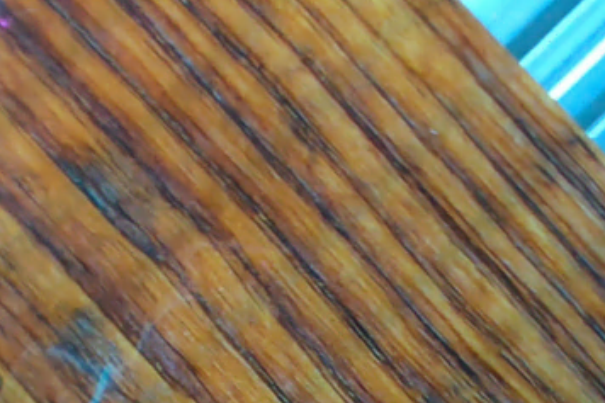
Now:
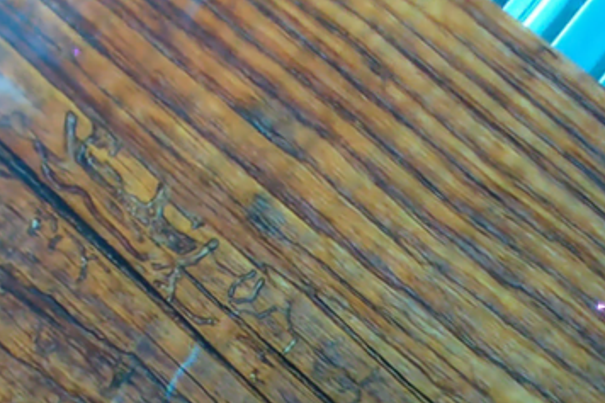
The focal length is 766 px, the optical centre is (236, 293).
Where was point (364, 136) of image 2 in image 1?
[269, 240]
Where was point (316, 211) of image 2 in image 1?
[176, 353]
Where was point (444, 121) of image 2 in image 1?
[401, 235]
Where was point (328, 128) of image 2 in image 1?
[212, 218]
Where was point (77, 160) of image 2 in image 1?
out of view
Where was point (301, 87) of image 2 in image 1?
[175, 143]
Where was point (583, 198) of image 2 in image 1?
out of view
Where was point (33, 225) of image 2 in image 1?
out of view
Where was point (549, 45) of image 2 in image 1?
[586, 134]
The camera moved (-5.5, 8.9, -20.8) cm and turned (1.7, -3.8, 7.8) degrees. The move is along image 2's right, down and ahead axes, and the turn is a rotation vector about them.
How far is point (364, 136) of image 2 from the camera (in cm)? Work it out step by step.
In image 1: (269, 240)
Lens distortion: small
With the camera's turn undone = (269, 240) rotated by (-1.7, 3.8, -7.8) degrees = (314, 255)
Disparity in y = 255 − 136 = 119 px
Pixels from centre = 255 − 293 = -38 px
Depth = (focal length × move down − pixels from centre × move ahead) ÷ disparity = (766 × 8.9 − (-38) × (-20.8)) ÷ 119 = (6817.4 − 790.4) ÷ 119 = 6027 ÷ 119 = 50.6 cm
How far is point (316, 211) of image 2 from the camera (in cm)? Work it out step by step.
In image 1: (176, 353)
Lens distortion: small
With the camera's turn undone = (176, 353) rotated by (-1.7, 3.8, -7.8) degrees = (237, 380)
Disparity in y = 380 − 211 = 169 px
Pixels from centre = 380 − 293 = 87 px
Depth = (focal length × move down − pixels from centre × move ahead) ÷ disparity = (766 × 8.9 − 87 × (-20.8)) ÷ 169 = (6817.4 − (-1809.6)) ÷ 169 = 8627 ÷ 169 = 51.0 cm
